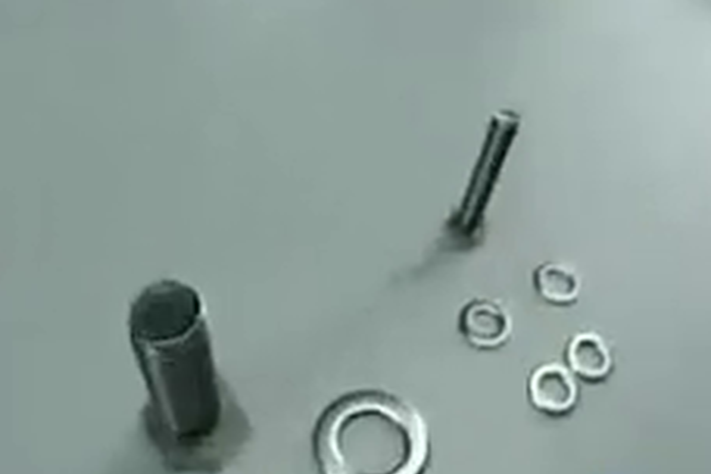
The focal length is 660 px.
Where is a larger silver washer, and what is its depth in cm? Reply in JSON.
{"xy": [363, 406], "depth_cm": 21.4}
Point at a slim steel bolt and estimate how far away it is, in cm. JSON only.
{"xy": [500, 135], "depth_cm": 21.0}
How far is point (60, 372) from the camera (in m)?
0.20
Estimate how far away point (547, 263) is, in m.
0.26
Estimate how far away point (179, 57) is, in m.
0.30
